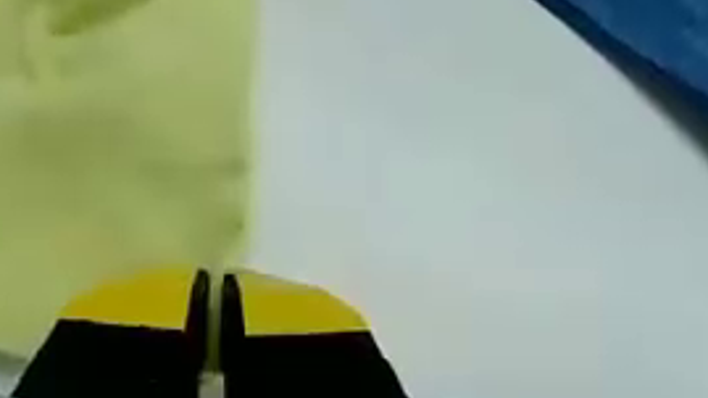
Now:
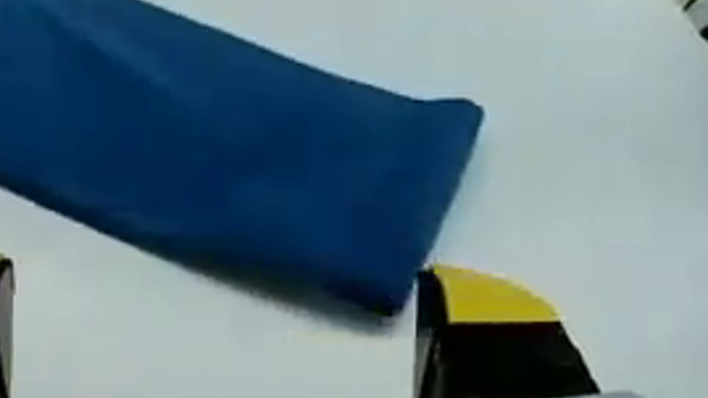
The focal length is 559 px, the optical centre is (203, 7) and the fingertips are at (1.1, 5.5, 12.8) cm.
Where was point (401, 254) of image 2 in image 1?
out of view
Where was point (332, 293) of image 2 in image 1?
out of view
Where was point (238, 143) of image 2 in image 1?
[694, 4]
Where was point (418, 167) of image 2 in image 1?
out of view
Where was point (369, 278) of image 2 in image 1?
out of view
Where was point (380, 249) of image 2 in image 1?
out of view
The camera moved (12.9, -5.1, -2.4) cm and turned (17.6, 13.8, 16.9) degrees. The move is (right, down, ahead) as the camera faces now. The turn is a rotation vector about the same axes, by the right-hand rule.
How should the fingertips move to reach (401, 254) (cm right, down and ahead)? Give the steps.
Same point in image 1: out of view, so can't triangulate
Estimated depth: about 16.0 cm
Right of the camera: about 6.4 cm
Down from the camera: about 8.0 cm
Offset = (right, down, depth) - fingertips = (6.4, 8.0, 16.0) - (1.1, 5.5, 12.8) = (5.3, 2.5, 3.2) cm
Between the fingers? no
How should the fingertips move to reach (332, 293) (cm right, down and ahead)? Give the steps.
Same point in image 1: out of view, so can't triangulate
Estimated depth: about 15.6 cm
Right of the camera: about 4.0 cm
Down from the camera: about 9.0 cm
Offset = (right, down, depth) - fingertips = (4.0, 9.0, 15.6) - (1.1, 5.5, 12.8) = (2.9, 3.5, 2.8) cm
Between the fingers? no
